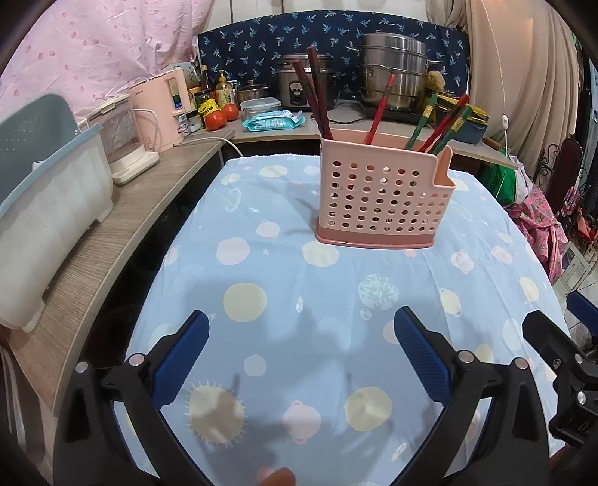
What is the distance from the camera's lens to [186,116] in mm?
689

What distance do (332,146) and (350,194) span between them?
64mm

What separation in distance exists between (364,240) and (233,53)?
4.009ft

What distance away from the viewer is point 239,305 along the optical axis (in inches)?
10.03

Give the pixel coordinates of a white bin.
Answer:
[49, 209]

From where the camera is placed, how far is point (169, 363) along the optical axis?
0.209 ft

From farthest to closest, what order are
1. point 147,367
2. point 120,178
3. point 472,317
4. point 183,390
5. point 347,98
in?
point 347,98 > point 120,178 > point 472,317 > point 183,390 > point 147,367

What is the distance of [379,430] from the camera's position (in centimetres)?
15.0

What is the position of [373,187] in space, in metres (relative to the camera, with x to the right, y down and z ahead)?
(0.088, -0.065, 0.256)

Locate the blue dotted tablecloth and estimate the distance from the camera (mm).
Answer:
(283, 269), 290 mm

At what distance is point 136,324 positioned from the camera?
0.231 m

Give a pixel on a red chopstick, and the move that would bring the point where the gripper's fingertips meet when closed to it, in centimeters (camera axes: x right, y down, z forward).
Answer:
(379, 111), offset (10.3, -20.2, 11.6)

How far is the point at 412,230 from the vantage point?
0.969ft

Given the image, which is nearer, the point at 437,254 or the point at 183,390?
the point at 183,390

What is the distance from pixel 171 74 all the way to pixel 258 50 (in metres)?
0.667

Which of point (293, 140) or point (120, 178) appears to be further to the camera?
point (293, 140)

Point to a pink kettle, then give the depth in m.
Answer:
(161, 108), 0.494 m

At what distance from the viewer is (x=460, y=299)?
24.0 centimetres

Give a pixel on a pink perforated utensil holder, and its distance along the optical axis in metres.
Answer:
[381, 202], 0.270 metres

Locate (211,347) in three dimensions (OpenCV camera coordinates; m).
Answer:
(-0.095, 0.113, 0.217)

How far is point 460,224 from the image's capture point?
34.7cm

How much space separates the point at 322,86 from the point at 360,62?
2.513 ft
